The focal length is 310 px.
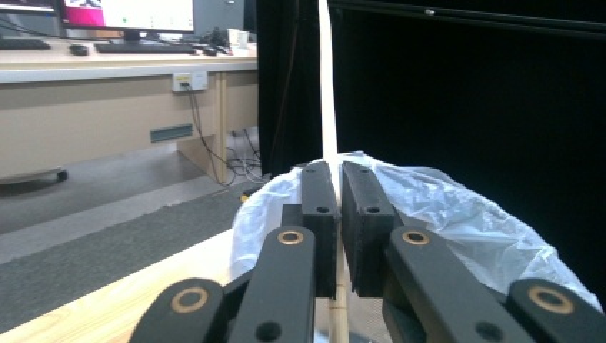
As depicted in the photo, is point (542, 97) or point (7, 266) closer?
point (542, 97)

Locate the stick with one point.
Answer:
(328, 86)

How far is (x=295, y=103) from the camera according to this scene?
5.139ft

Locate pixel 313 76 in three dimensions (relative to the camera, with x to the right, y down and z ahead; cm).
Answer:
(5.0, -47.0, 153.1)

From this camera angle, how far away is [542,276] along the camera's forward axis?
219mm

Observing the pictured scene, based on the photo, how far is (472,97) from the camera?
1.070 meters

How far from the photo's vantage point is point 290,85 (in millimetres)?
1506

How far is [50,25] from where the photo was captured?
1528 millimetres

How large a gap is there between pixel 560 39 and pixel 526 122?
0.243 meters

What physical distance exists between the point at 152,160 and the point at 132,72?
2.934 ft

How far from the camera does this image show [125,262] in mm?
1278

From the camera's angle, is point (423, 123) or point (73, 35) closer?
point (423, 123)

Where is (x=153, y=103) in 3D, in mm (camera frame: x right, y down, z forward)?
(-697, -317, 1435)

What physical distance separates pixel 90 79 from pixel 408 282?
1505 millimetres

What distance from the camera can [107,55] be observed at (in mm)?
1356

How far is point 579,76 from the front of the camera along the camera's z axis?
0.857 meters

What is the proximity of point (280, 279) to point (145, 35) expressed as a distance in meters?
2.031

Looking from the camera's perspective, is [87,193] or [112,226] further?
[87,193]
